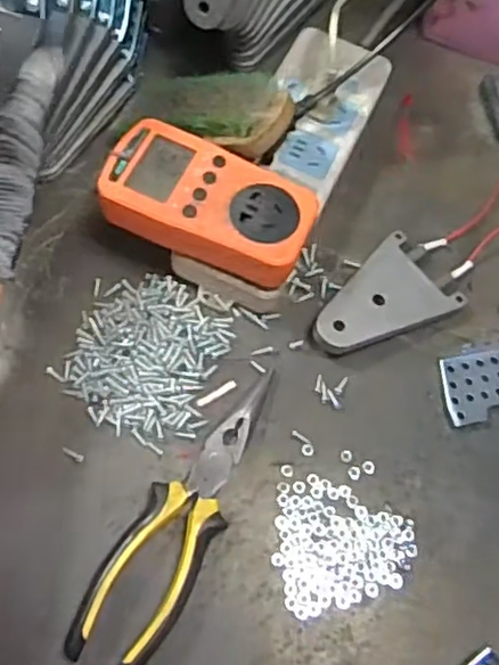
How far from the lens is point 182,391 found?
433 millimetres

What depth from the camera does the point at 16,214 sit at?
35.8 centimetres

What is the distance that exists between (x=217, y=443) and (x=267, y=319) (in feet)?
0.305

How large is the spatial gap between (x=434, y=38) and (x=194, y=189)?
28.7 cm

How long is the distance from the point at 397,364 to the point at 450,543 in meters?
0.113

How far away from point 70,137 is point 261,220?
169mm

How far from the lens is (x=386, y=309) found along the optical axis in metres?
0.452

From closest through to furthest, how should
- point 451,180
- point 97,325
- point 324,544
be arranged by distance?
point 324,544, point 97,325, point 451,180

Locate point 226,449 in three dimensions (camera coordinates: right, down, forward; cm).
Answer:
(-1.4, 6.9, 41.0)

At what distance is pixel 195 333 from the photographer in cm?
44.7

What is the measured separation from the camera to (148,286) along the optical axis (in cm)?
45.8

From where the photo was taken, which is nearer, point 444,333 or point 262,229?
point 262,229

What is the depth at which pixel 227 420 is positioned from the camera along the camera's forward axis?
423 millimetres

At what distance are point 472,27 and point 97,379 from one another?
401mm

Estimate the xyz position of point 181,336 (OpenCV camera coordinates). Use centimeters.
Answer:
(-4.4, 0.2, 44.5)

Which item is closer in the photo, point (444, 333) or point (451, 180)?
point (444, 333)

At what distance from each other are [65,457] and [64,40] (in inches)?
9.81

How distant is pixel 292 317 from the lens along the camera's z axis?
0.459 meters

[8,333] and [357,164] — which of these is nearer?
[8,333]

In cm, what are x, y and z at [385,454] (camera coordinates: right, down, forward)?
(8.3, 7.5, 42.9)

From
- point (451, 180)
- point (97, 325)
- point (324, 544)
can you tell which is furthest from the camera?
point (451, 180)

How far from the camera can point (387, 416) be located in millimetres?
439

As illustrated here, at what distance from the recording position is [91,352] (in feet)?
1.437
